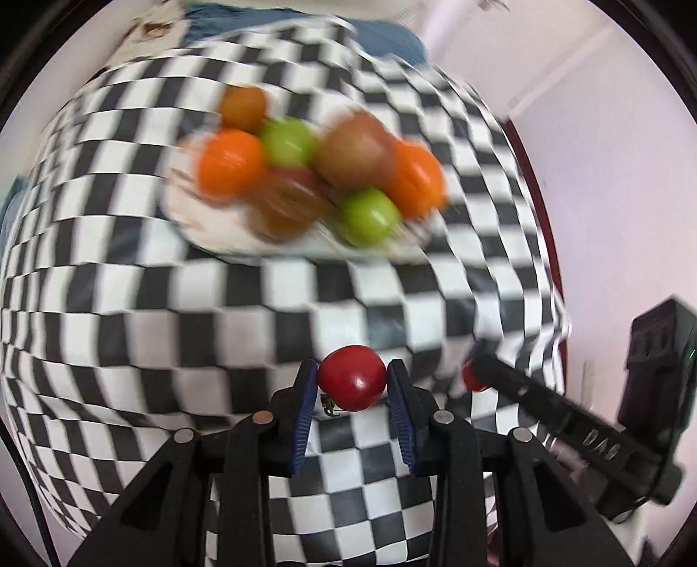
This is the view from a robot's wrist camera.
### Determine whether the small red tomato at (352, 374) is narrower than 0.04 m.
yep

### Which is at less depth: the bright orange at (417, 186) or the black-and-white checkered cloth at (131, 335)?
the black-and-white checkered cloth

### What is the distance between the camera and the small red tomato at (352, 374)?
around 10.9 cm

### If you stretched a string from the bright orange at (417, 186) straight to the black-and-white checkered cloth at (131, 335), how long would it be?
around 24.9 cm

